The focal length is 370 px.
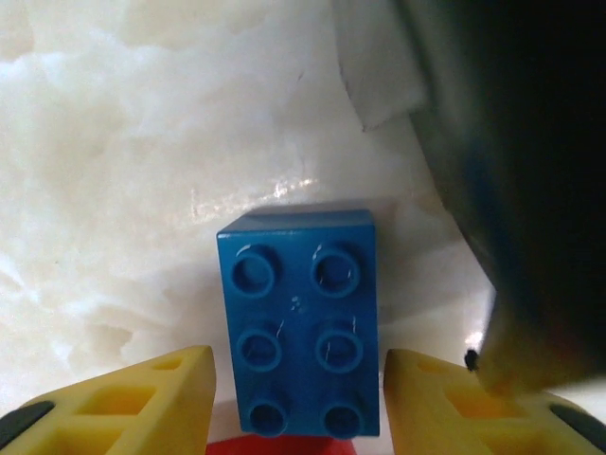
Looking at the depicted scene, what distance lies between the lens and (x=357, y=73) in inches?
3.25

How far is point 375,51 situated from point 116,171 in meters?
0.069

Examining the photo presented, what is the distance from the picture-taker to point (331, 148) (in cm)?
8.7

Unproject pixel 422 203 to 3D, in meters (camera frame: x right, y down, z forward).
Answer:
(0.029, -0.006, 0.087)

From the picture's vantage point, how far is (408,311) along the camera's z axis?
0.306 ft

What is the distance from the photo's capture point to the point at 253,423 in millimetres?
82

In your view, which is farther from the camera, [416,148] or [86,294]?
[86,294]

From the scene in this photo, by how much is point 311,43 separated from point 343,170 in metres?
0.029

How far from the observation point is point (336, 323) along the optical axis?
0.074 m

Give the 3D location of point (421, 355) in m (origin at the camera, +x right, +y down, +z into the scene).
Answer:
(0.029, 0.029, 0.085)

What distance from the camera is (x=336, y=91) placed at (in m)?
0.084

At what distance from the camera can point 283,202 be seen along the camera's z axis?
9.1cm

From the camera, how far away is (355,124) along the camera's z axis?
0.279 feet

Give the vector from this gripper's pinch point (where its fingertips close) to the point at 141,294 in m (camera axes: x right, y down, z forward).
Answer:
(-0.044, -0.017, 0.009)

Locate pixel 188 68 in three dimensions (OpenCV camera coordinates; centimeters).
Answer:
(-2.5, -3.8, 8.7)

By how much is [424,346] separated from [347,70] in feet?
0.229

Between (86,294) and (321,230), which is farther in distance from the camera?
(86,294)

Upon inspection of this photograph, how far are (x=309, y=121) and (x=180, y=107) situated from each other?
31 millimetres

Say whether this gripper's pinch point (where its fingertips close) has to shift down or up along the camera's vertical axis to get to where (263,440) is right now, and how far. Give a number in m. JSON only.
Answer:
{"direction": "down", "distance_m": 0.024}

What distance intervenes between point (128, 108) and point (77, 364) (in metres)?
0.077

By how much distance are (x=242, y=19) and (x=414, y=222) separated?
0.061m

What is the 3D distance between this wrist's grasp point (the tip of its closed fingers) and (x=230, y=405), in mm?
29

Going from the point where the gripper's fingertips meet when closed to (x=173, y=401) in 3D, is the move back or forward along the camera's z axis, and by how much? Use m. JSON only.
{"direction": "back", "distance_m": 0.028}

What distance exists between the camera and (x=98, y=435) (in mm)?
59

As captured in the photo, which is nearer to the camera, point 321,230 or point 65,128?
point 321,230
